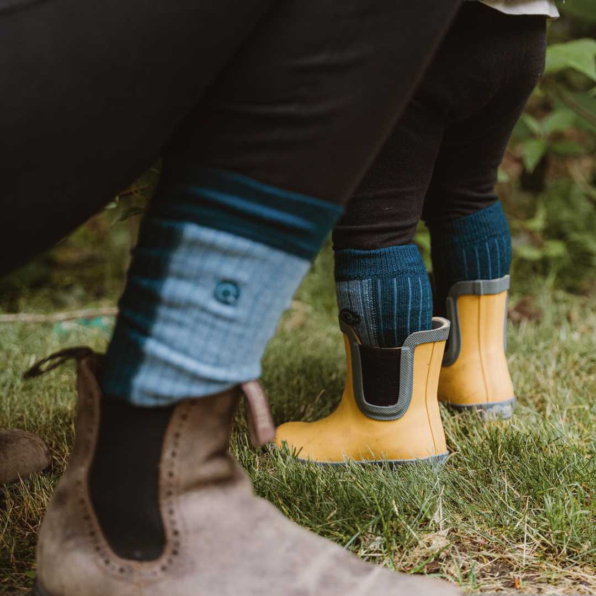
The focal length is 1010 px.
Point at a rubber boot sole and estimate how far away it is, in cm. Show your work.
Position in the image: (383, 462)
Edges: (301, 462), (446, 459)
Apparent size = √((446 - 301)² + (462 - 459)²) = 145 px
Real size ≈ 12.4 cm
Distance from the camera = focal length · real size / apparent size = 1010 · 12.4 / 145 = 86.4 cm
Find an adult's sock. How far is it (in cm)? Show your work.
Position in the image: (209, 285)
Edges: (129, 402), (277, 189)
Apparent size = √((277 - 129)² + (402 - 189)²) = 259 px
Real size ≈ 15.5 cm
Distance from the camera = focal length · real size / apparent size = 1010 · 15.5 / 259 = 60.4 cm
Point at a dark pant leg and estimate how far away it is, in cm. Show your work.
Position in the image: (483, 110)
Edges: (447, 221), (515, 17)
Apparent size = √((515 - 447)² + (221 - 17)²) = 215 px
Real size ≈ 18.8 cm
Distance from the camera = focal length · real size / apparent size = 1010 · 18.8 / 215 = 88.3 cm
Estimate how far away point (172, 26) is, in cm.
58.1
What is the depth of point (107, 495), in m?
0.632
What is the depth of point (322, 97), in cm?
59.2
